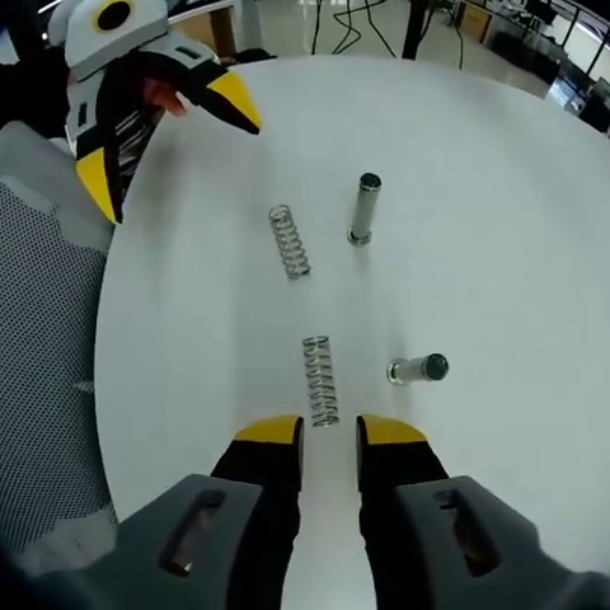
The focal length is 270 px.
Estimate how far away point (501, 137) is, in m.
0.228
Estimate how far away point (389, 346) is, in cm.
15.8
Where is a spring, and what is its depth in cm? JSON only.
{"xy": [320, 379], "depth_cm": 15.2}
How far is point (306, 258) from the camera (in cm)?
17.5
